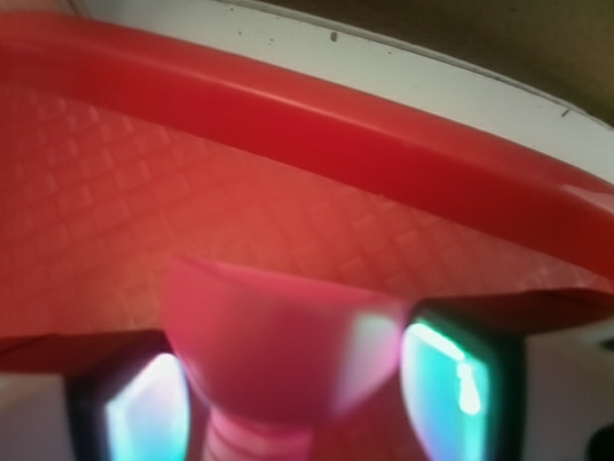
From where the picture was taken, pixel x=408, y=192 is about 3.3in away.
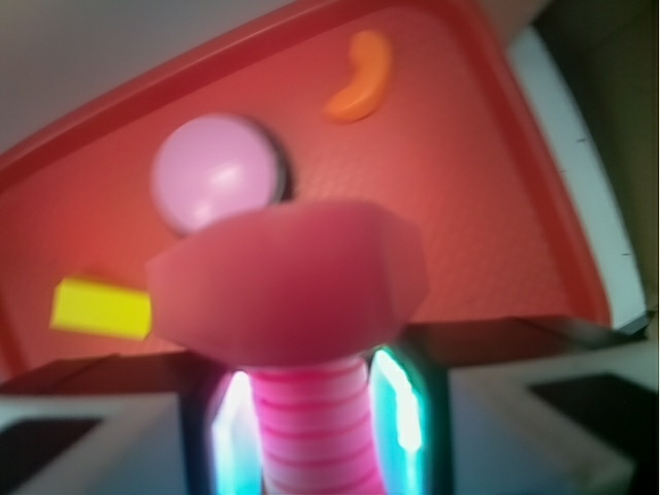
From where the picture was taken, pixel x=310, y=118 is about 8.7in away.
